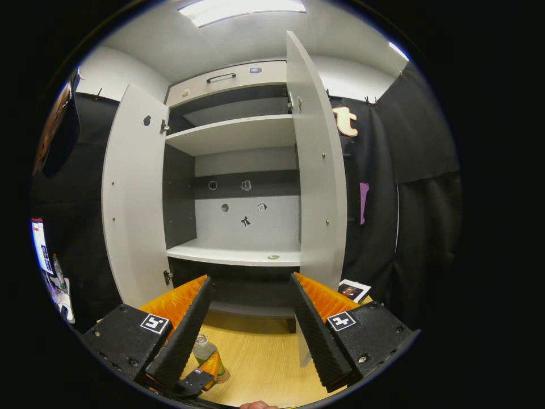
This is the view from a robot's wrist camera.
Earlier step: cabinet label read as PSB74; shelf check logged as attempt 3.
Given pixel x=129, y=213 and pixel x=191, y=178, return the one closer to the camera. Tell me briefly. Closer: pixel x=129, y=213
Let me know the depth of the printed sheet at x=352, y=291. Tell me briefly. 50.8 cm, roughly.
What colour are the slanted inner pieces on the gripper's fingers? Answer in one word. Orange
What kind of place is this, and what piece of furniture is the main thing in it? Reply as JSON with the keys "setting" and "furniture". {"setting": "indoor room", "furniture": "cabinet with open doors"}
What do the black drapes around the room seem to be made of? They seem to be made of fabric.
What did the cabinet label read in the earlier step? It read PSB74.
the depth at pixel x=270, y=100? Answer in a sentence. Pixel x=270, y=100 sits about 54.1 cm away.
